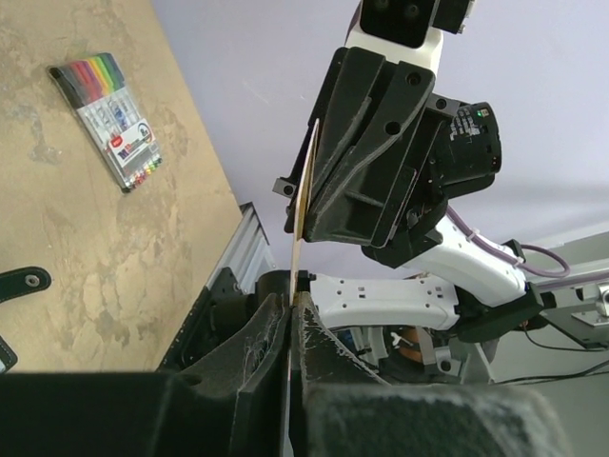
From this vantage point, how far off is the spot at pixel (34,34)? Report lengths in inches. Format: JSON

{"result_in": 15.6}

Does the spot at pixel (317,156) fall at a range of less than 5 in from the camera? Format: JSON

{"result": false}

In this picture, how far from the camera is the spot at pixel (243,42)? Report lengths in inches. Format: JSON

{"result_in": 25.9}

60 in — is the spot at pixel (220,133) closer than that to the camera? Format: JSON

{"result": true}

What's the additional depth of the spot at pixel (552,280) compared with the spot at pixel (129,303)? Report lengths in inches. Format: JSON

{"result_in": 8.1}

